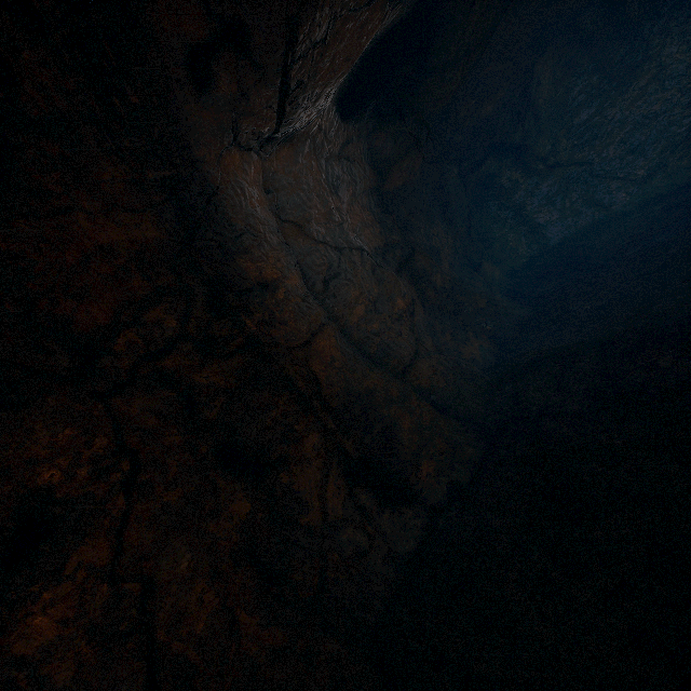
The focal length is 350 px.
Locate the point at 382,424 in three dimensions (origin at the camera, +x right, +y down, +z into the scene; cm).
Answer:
(46, 99, 431)

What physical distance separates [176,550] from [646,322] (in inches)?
208

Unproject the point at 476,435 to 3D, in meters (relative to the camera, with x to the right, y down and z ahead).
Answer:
(1.64, 1.13, 4.33)

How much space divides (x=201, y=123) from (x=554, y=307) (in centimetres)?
629

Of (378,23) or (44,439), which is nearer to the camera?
(44,439)

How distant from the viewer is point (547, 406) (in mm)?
4039

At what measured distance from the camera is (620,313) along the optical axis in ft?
16.2

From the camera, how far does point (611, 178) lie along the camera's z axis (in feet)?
29.9

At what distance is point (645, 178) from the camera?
28.2 feet

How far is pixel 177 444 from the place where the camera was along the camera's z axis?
2906 millimetres

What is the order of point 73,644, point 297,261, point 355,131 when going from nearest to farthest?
point 73,644 → point 297,261 → point 355,131

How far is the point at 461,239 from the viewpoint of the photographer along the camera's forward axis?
9.48m

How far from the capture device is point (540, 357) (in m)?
4.76

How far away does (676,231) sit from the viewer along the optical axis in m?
6.05

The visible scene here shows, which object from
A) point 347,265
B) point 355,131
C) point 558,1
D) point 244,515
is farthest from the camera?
point 558,1

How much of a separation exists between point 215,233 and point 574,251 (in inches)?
344

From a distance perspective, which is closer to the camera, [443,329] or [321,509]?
[321,509]

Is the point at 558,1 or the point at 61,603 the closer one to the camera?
the point at 61,603

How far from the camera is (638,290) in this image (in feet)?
17.0

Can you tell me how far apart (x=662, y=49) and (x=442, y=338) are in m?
8.43

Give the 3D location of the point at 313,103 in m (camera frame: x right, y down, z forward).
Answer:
(-0.37, -2.85, 4.07)

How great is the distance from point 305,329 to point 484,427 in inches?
105

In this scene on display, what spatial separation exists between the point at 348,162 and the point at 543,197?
7.23 metres
